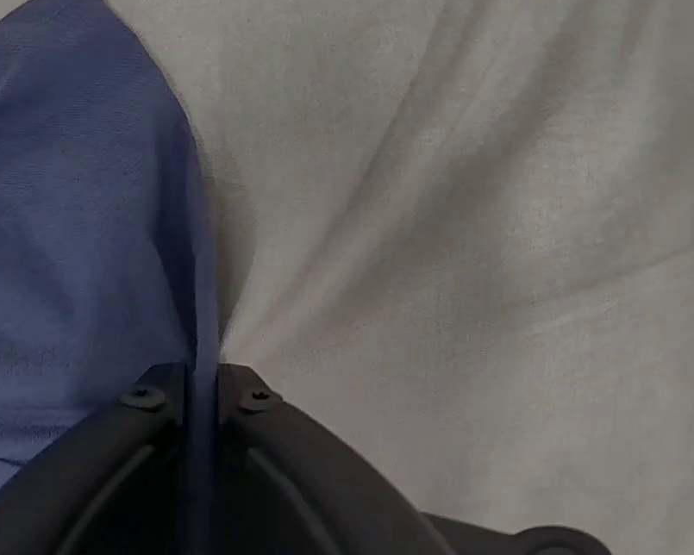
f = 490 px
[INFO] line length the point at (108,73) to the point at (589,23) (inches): 8.9
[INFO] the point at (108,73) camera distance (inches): 5.6
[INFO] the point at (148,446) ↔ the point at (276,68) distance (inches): 5.7
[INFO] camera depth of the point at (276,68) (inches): 6.8
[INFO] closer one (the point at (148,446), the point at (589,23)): point at (148,446)
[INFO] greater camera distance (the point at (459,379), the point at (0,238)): point at (459,379)
